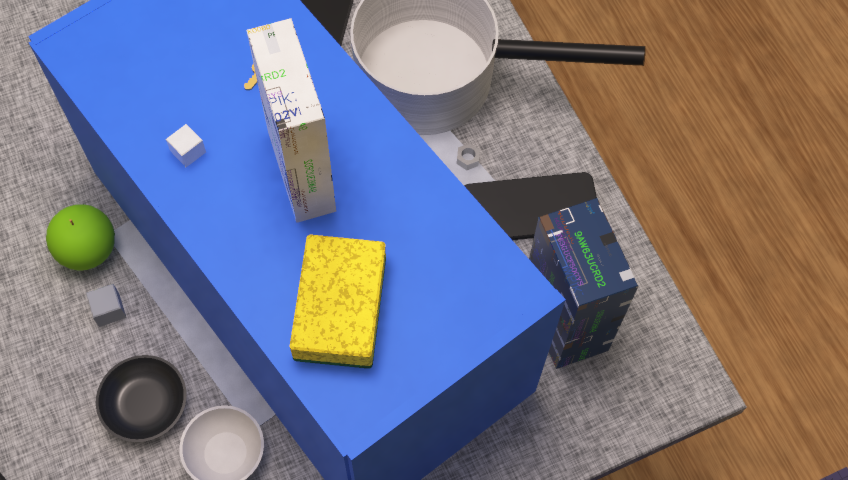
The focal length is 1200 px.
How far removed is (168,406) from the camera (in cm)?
128.3

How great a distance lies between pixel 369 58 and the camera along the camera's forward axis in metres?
1.47

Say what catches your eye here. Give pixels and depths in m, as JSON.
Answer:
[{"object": "box", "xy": [583, 279], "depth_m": 1.149}, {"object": "bowl", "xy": [141, 398], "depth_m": 1.286}]

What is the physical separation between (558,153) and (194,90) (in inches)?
18.63

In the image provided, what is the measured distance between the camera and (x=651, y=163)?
7.908 feet

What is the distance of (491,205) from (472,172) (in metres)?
0.05

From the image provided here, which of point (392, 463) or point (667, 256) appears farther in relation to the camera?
point (667, 256)

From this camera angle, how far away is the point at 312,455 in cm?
121.1

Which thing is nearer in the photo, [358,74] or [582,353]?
[358,74]

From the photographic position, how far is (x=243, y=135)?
111.9cm

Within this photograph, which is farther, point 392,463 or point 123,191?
point 123,191

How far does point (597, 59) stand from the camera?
1346 mm

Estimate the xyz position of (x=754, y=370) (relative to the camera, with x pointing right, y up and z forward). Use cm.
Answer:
(61.5, -24.3, 223.2)

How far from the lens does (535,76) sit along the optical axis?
4.808ft

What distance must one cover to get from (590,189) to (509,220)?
103 mm

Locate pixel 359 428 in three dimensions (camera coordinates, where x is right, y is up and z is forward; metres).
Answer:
(-0.054, -0.158, 1.005)

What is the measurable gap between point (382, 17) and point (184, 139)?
17.38 inches

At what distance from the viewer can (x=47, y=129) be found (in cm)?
142.6
